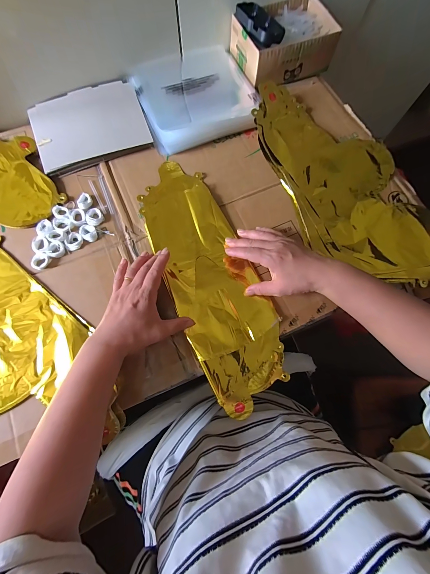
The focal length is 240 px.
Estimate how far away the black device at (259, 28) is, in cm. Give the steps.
Edge pixels: (237, 3), (278, 44)
Real size ≈ 10.9 cm
Size in the image = sqrt((278 - 237)^2 + (44 - 3)^2) = 58 px
Distance from the camera = focal length * real size / size in the image = 240 * 10.9 / 58 = 45.1 cm
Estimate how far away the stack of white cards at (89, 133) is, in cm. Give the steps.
Edge pixels: (35, 140), (141, 108)
Real size ≈ 21.4 cm
Size in the image = sqrt((141 - 35)^2 + (140 - 108)^2) = 111 px
Distance from the camera = focal length * real size / size in the image = 240 * 21.4 / 111 = 46.3 cm
